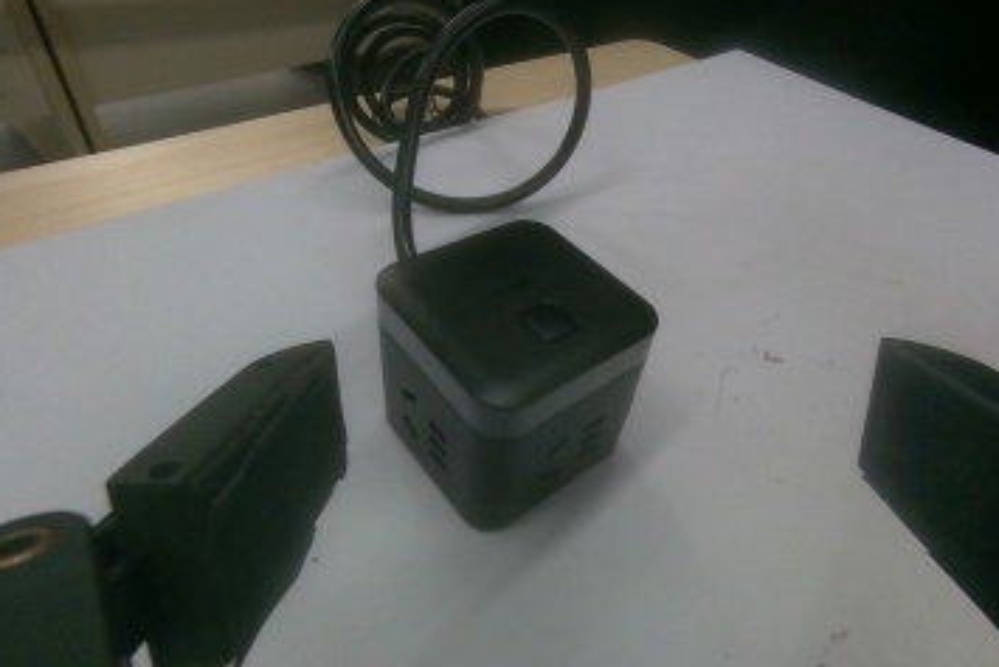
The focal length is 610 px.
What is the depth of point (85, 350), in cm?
20.4
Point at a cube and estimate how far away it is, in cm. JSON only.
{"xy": [516, 364], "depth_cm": 14.5}
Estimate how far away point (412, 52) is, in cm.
38.3
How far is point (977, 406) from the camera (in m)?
0.074
